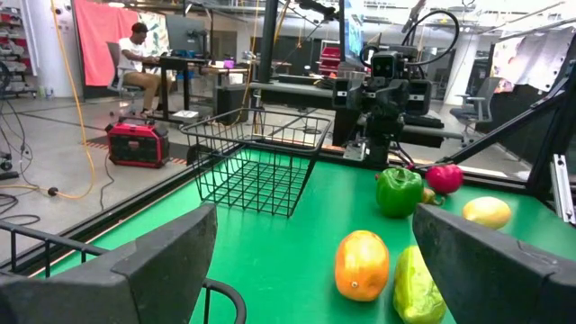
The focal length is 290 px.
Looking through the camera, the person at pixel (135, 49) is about 452.7cm away.
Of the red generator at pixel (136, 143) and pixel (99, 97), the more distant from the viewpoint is pixel (99, 97).
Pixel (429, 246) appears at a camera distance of 9.6cm.
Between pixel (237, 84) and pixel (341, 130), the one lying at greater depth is pixel (237, 84).
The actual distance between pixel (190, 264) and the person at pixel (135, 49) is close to 537.2cm.
